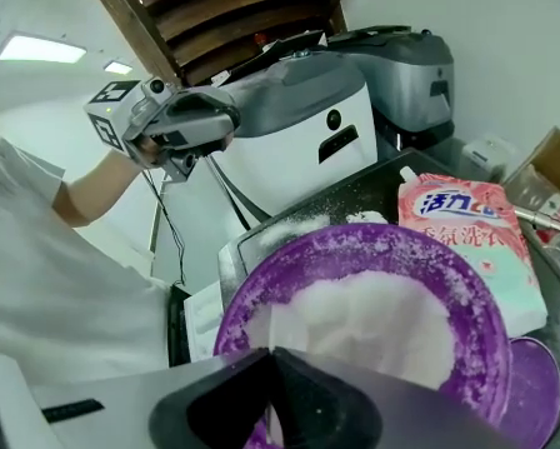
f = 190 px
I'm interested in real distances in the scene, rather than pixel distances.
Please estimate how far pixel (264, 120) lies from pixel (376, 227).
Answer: About 0.383 metres
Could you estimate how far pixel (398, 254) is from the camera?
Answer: About 0.122 metres
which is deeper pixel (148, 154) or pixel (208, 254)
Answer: Pixel (208, 254)
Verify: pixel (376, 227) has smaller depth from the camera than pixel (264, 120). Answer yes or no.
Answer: Yes
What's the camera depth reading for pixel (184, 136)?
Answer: About 0.186 metres
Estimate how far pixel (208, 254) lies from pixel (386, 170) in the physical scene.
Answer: About 1.765 metres
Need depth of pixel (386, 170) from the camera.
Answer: About 0.384 metres
